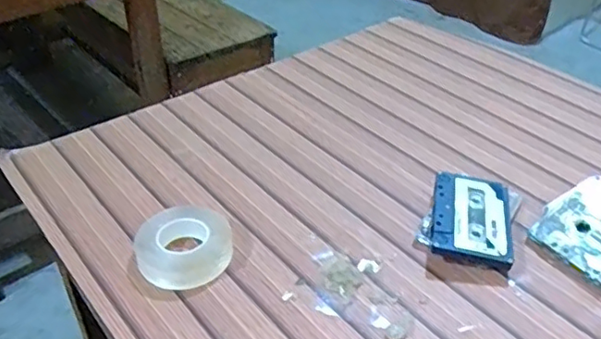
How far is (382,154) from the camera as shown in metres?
0.632

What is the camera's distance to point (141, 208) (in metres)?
0.565

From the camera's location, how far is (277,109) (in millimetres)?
698

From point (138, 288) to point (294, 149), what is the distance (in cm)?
22.3

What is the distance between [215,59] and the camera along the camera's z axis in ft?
4.981

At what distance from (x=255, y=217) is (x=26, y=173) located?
0.789ft

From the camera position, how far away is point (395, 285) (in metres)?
0.477

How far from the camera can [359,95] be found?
0.713m

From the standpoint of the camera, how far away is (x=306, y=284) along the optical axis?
47.8cm

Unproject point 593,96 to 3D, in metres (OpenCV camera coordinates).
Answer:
(0.351, -0.087, 0.735)

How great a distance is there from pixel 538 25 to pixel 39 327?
2.148 metres

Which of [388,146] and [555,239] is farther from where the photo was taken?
[388,146]

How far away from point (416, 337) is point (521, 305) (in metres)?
0.090

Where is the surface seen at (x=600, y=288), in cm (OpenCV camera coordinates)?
(23.0, 9.1, 46.8)

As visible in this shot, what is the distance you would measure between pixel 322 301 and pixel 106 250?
0.184 meters

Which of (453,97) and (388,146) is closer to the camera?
(388,146)

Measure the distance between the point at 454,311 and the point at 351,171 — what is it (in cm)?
18.9

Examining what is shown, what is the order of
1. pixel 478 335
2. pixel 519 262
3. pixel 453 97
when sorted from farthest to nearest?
pixel 453 97 > pixel 519 262 > pixel 478 335

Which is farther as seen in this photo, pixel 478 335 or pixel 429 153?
pixel 429 153

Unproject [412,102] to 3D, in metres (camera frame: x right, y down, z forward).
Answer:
(0.129, -0.077, 0.704)

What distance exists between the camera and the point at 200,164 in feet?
1.991

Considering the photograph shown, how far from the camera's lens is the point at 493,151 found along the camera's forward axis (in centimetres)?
63.4

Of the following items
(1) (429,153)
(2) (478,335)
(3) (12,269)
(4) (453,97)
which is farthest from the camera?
(3) (12,269)
